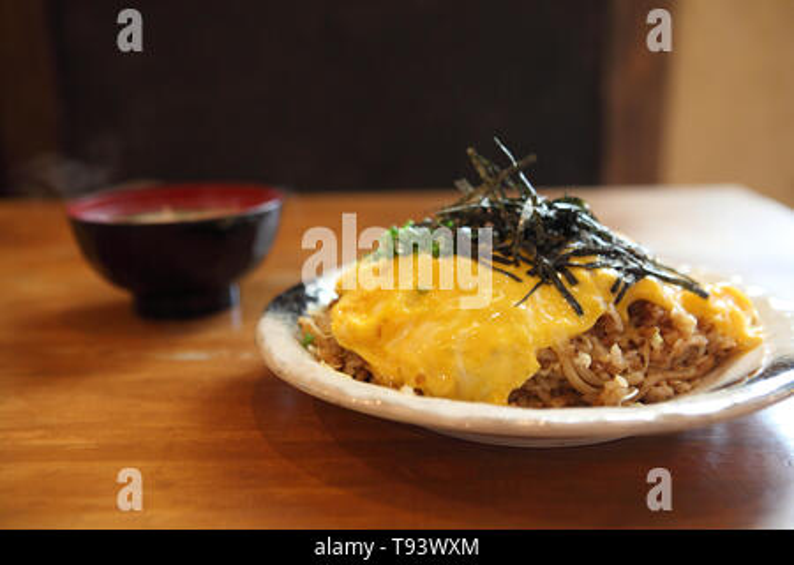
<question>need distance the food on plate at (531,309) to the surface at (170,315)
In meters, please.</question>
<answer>0.241 meters.</answer>
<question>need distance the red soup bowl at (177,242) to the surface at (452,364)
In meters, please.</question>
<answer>0.208 meters.</answer>
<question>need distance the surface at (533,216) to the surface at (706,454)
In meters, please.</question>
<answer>0.130 meters.</answer>
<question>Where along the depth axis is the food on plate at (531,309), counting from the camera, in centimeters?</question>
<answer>46.8 centimeters.</answer>
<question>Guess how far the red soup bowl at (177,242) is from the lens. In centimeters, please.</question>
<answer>59.8 centimeters.</answer>
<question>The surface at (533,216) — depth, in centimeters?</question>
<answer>50.8 centimeters.</answer>
